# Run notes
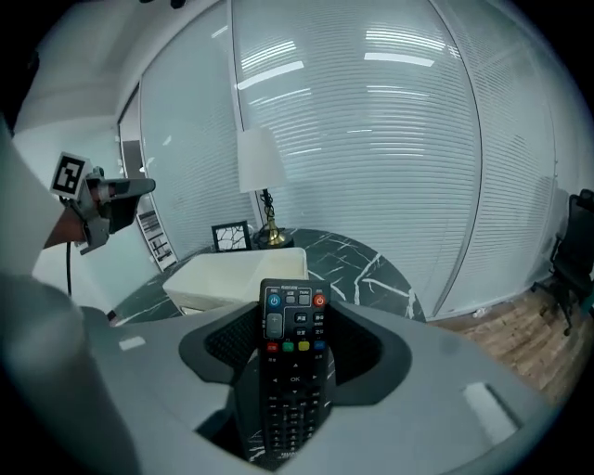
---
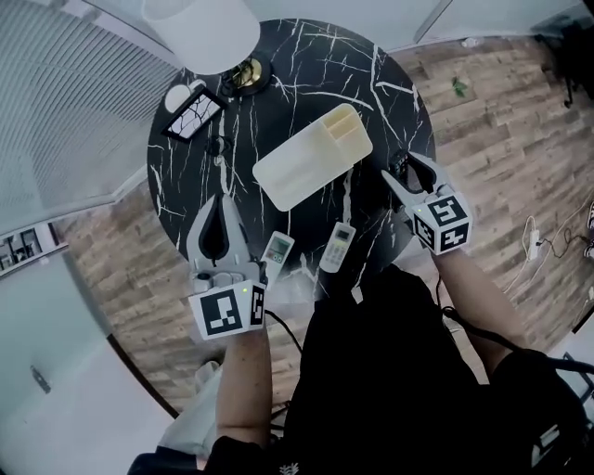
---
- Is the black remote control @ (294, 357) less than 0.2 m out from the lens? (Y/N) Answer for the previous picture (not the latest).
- Y.
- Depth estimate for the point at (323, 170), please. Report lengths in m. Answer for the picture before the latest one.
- Roughly 0.523 m.
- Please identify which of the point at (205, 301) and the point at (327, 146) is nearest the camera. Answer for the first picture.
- The point at (205, 301).
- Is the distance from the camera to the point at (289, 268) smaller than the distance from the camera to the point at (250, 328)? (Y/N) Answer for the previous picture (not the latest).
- N.
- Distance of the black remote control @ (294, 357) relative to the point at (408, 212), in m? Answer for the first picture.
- Roughly 0.648 m.
